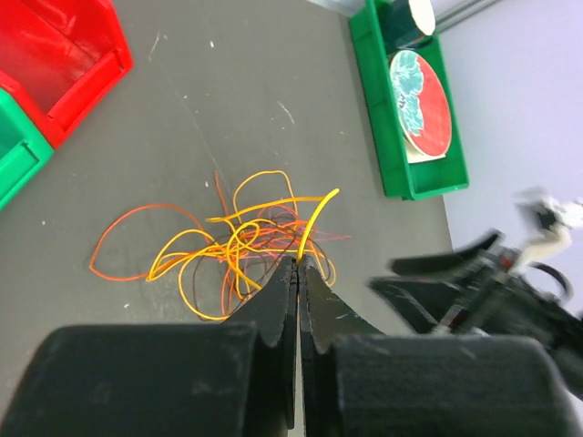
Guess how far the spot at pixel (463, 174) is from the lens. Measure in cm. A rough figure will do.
The camera is separated from the spot at pixel (463, 174) by 77 centimeters.
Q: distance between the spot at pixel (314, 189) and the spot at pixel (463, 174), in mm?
In the real scene, the spot at pixel (314, 189) and the spot at pixel (463, 174) are separated by 409 millimeters, point to point.
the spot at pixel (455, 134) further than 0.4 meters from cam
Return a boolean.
True
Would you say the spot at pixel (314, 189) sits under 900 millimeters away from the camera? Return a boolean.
True
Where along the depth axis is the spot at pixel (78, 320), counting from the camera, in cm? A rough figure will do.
Seen from the camera, the spot at pixel (78, 320) lies at a depth of 32 centimeters.
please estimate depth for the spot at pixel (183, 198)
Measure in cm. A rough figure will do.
The camera is separated from the spot at pixel (183, 198) by 40 centimeters.
